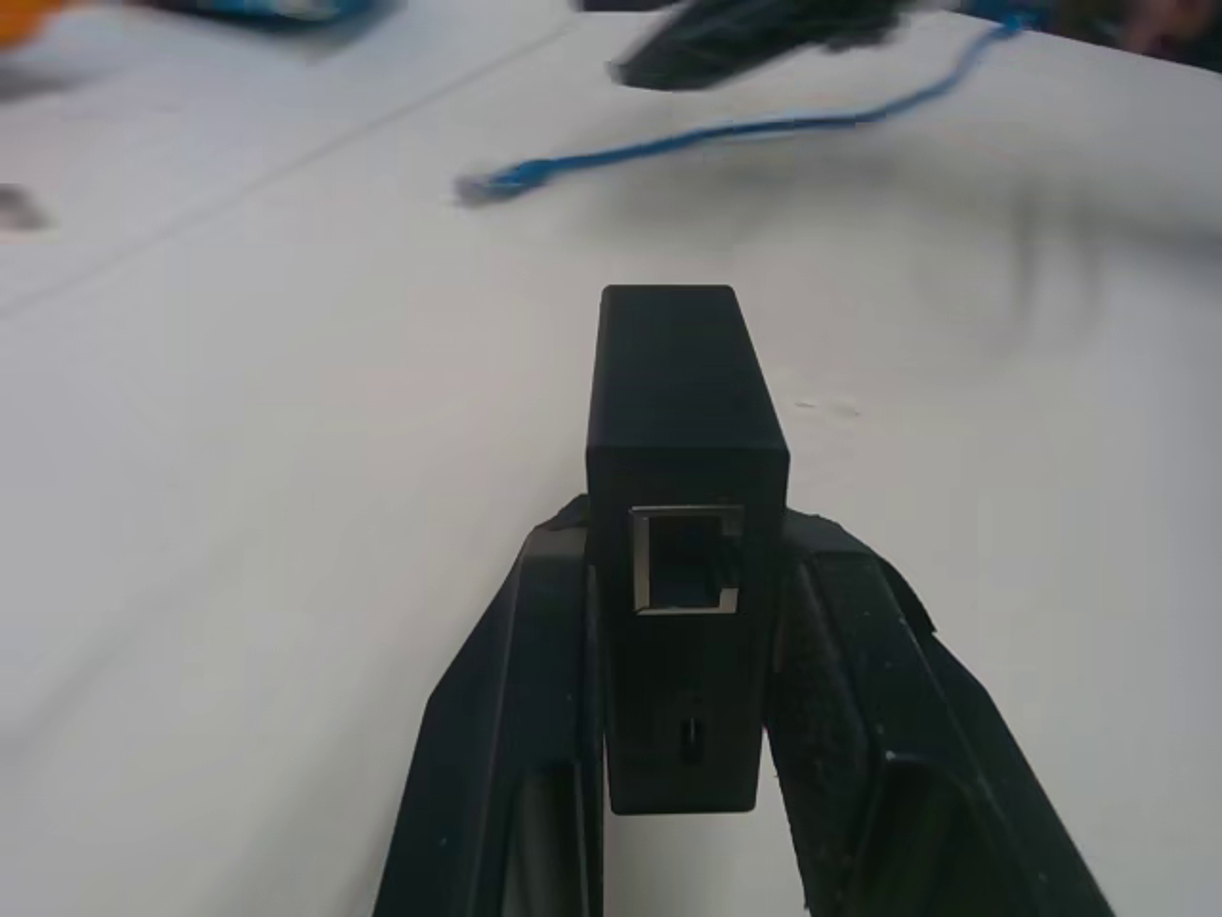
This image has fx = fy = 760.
Q1. Please estimate the real-world length of the small black box, taking its longest visible dimension.
A1. Approximately 7.1 centimeters.

Q2. Please tell me the depth of the small black box as seen from the camera.
A2. It's 7.2 centimeters away.

Q3. How wide is the small black box where the fingers would close on it?
A3. Looks like 1.9 centimeters.

